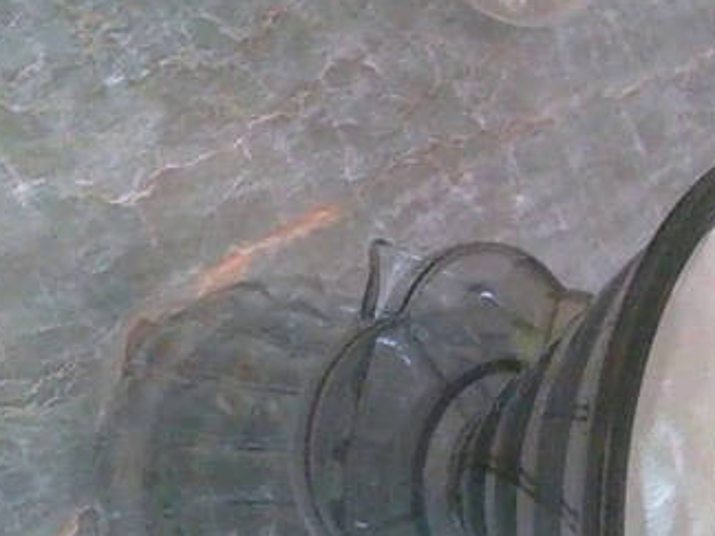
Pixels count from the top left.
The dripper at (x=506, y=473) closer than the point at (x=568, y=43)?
yes
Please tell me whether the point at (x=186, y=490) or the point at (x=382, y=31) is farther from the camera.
It's the point at (x=382, y=31).
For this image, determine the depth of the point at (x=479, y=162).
The point at (x=479, y=162) sits about 12.4 inches away.
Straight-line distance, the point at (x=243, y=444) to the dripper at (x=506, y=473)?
roughly 2.9 inches
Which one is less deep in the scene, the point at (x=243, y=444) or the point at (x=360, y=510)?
The point at (x=360, y=510) is nearer.
